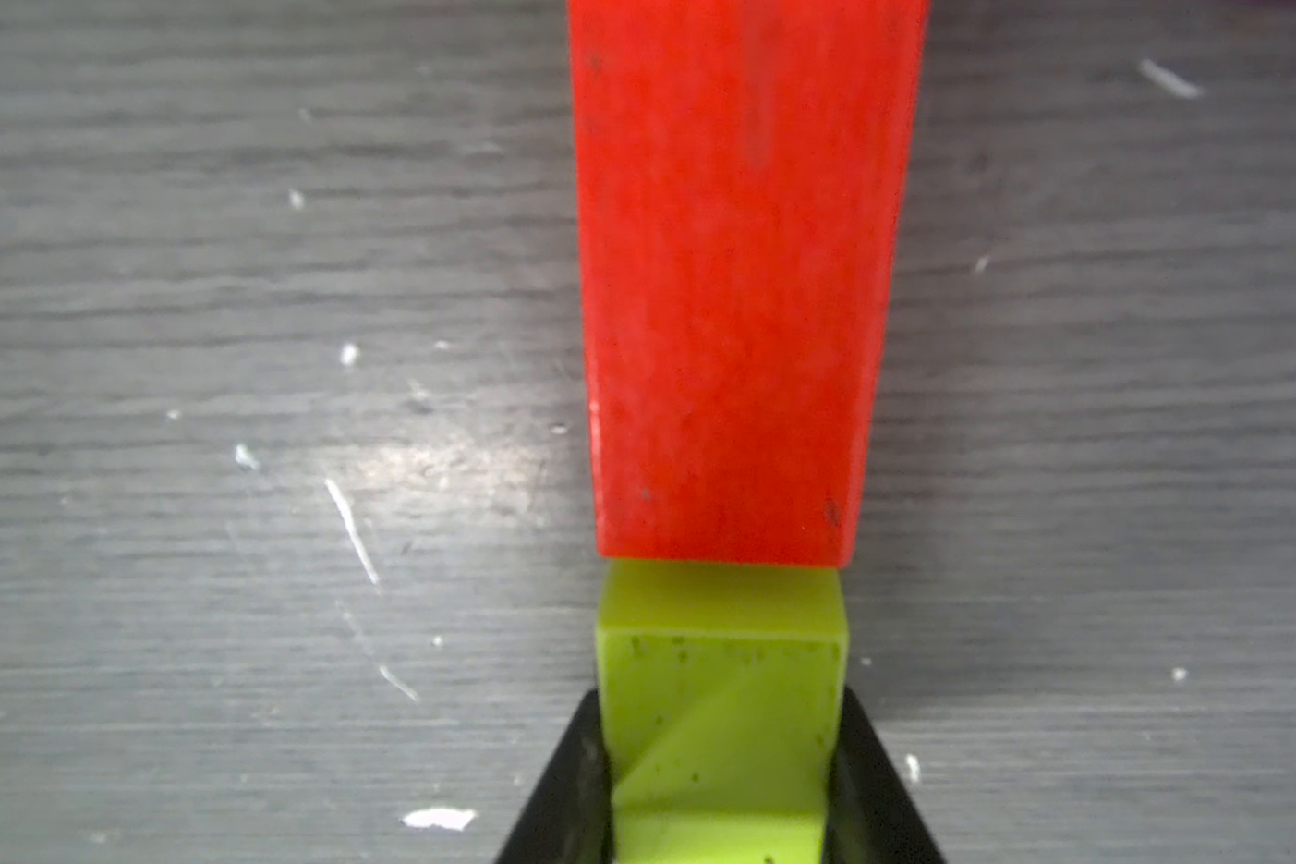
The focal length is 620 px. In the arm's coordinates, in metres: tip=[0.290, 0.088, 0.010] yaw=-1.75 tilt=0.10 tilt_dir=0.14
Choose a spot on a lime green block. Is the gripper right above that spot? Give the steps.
Lime green block: pixel (723, 645)
Where the gripper would land: (732, 717)
Gap right in the image ≈ 0.000 m
Gap up in the image ≈ 0.028 m
Image right, in the arm's axes = (cos(yaw), sin(yaw)) = (cos(-1.75), sin(-1.75)) = (-0.178, -0.984)
Image up, in the arm's axes = (-sin(yaw), cos(yaw)) = (0.984, -0.178)
Move = gap right · image right + gap up · image up = 0.000 · (-0.178, -0.984) + 0.028 · (0.984, -0.178) = (0.028, -0.005) m
New position = tip + move = (0.290, 0.088) + (0.028, -0.005) = (0.318, 0.083) m
Length of the move = √(0.028² + (-0.005)²) = 0.028 m
Lined up (within 0.02 m)? 0.028 ≥ 0.02, so no
